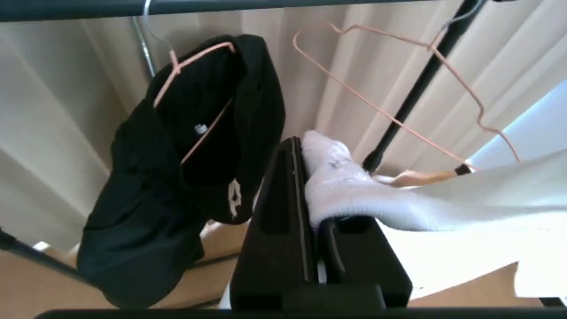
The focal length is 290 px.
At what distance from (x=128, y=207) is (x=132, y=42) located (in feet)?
1.153

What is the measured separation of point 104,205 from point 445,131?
128.4 centimetres

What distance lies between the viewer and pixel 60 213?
101.7 cm

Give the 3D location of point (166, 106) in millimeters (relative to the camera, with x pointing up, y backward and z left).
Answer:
(66, -383, 148)

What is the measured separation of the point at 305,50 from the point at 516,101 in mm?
1025

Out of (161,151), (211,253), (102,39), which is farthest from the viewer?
(211,253)

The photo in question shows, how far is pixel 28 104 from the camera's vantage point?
62.0cm

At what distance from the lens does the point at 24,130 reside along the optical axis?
0.670 m

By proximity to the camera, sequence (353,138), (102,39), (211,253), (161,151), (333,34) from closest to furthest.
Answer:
(161,151) → (102,39) → (333,34) → (353,138) → (211,253)

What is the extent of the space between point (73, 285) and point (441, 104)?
5.326 ft

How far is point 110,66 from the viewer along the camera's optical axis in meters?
0.595

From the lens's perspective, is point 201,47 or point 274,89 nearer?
point 201,47

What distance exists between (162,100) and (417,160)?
1.346 metres

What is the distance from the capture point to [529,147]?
128.2cm

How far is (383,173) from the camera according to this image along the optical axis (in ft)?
4.759

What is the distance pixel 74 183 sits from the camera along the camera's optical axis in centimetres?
89.1

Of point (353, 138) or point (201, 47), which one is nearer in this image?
point (201, 47)

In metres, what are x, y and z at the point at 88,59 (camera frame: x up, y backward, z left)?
(0.191, -0.569, 0.376)

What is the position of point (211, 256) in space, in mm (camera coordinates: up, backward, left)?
(-450, -1314, 310)

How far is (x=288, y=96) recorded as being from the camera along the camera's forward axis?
815 millimetres

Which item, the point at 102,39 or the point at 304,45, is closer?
the point at 102,39

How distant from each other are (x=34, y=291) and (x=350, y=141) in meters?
1.415

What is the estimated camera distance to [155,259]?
18.00 inches
